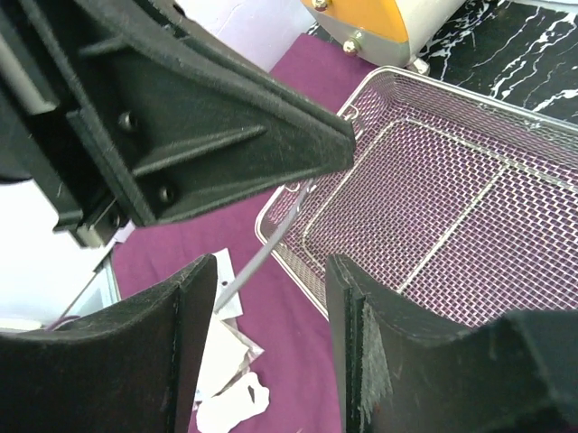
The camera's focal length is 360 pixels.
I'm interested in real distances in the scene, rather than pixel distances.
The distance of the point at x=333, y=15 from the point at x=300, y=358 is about 41 centimetres.
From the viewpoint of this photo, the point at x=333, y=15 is 43 centimetres away.
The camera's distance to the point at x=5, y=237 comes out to 65 centimetres.
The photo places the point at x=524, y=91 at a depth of 37 centimetres.
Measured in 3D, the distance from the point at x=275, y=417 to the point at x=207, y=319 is 33 centimetres.
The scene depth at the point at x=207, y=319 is 13 centimetres.
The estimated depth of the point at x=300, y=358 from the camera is 41 centimetres.
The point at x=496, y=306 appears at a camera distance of 31 centimetres.
